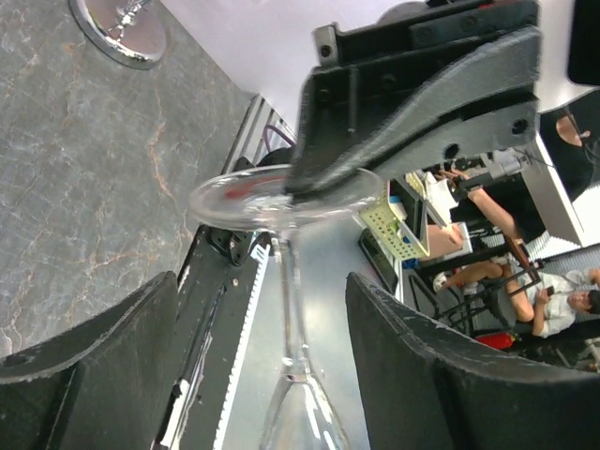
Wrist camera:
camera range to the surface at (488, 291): 3514 mm
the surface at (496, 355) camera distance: 76 mm
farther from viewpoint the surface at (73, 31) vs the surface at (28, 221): the surface at (73, 31)
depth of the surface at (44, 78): 442 mm
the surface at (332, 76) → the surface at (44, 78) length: 408 mm
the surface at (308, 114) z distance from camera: 189 mm
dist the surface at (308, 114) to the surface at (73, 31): 479 mm
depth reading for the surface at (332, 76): 196 mm
